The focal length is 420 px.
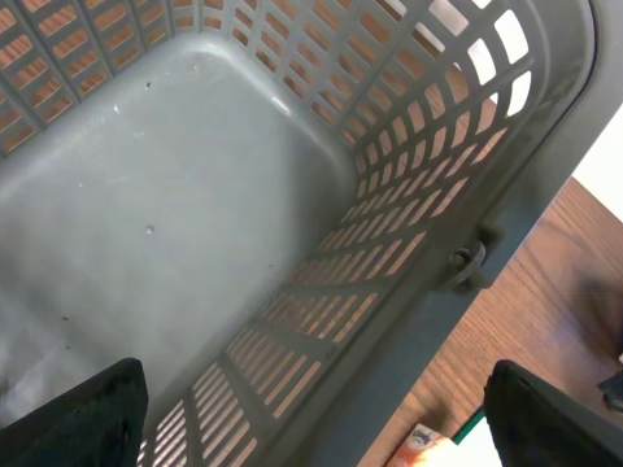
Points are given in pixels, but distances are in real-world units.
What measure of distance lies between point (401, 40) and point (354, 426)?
251 millimetres

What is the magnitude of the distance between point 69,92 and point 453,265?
1.082 ft

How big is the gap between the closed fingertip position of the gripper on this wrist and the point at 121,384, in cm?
4.0

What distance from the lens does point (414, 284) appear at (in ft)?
0.461

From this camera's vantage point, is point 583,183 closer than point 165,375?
No

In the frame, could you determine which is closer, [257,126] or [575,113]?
[575,113]

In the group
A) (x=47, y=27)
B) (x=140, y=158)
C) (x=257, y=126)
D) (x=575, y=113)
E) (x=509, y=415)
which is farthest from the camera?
(x=257, y=126)

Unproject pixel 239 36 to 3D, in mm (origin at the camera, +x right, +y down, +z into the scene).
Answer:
(-67, -183, 391)

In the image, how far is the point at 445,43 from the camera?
0.857 feet

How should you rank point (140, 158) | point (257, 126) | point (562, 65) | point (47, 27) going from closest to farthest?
point (562, 65)
point (47, 27)
point (140, 158)
point (257, 126)

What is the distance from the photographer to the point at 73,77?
325 millimetres

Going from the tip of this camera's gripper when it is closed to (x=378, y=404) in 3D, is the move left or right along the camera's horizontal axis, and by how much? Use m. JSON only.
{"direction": "right", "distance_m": 0.020}

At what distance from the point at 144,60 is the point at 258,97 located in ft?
0.349

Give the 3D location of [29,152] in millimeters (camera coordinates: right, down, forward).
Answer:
(-227, -65, 337)

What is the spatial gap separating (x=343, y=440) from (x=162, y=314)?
26.6cm

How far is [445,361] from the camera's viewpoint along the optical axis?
0.427m

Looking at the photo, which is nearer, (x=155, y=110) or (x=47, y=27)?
(x=47, y=27)

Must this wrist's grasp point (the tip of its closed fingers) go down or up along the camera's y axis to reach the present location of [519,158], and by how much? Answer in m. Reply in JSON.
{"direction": "up", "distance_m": 0.062}

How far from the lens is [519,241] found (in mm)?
141

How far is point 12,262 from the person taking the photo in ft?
1.071

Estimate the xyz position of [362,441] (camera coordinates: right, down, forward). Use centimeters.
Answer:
(1.5, 6.0, 12.0)

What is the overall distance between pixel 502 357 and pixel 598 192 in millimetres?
244

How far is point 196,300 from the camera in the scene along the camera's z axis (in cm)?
35.9

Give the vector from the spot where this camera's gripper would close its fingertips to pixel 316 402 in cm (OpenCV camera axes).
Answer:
(0.2, 1.7, 3.2)

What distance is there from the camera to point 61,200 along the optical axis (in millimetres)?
344

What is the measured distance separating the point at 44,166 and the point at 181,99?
12.8 cm

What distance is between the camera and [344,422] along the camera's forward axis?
12.0 cm
